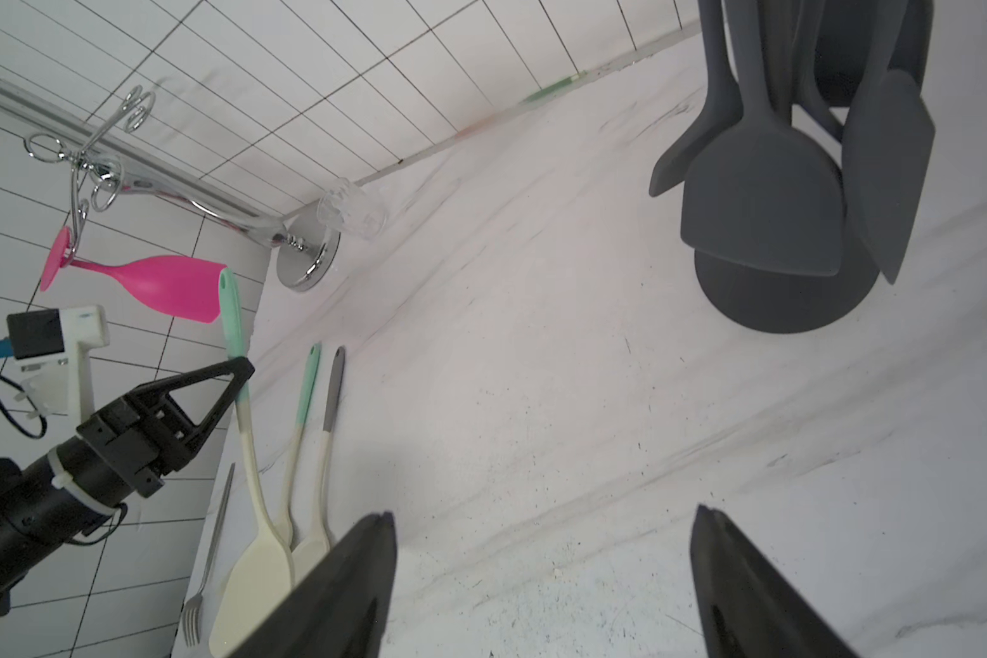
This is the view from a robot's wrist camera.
What direction, left or right, puts the gripper in line with the marble?
Answer: Right.
What direction, left or right, puts the gripper in line with the spatula at (761, 157)?
Answer: Right.
Would the spatula at (761, 157) remain out ahead of the end effector after it moves 34cm forward?
Answer: No.
Given the wrist camera frame, should the end effector be moved up or down to point directly at the spatula at (761, 157)?
Answer: Up.
how much further does the gripper need to advance to be level with the marble
(Unit: centimeters)
Answer: 15.1cm.
